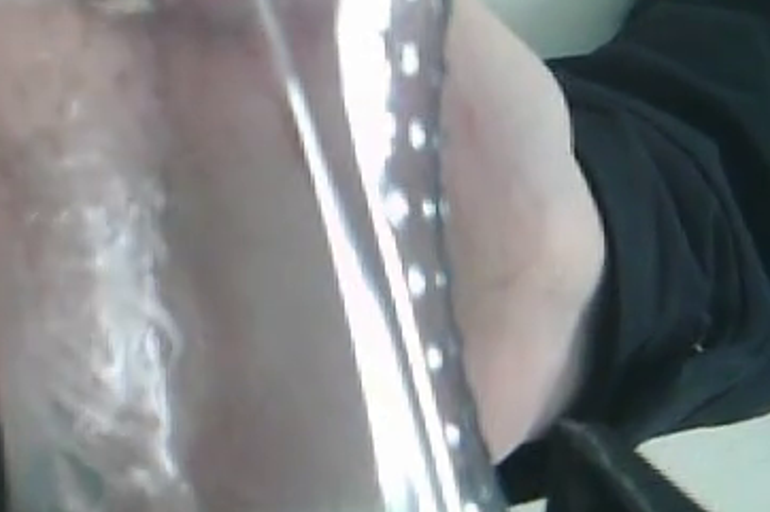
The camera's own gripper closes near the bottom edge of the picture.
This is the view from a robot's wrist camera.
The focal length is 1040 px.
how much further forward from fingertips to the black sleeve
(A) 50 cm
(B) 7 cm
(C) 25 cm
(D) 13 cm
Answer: (D) 13 cm
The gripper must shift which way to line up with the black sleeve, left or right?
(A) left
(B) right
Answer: (B) right
